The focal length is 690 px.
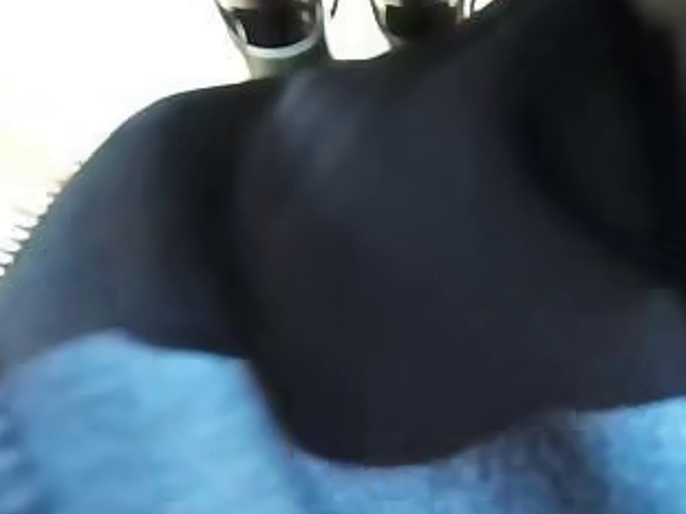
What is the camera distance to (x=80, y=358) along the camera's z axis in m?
0.07

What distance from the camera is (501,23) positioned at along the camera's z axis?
0.07m

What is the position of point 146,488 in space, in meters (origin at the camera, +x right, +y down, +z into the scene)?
(-0.016, 0.019, 0.058)

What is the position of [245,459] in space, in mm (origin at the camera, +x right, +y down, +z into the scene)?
(-8, 18, 60)

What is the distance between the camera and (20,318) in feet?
0.23

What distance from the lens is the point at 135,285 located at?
0.07m

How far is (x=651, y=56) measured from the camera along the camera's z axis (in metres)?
0.07

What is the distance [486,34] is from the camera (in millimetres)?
75

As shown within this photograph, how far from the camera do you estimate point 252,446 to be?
61mm

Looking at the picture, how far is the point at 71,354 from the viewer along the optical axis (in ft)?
0.22

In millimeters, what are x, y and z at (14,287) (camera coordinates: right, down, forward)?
(-32, 4, 74)

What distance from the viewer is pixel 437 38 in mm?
81
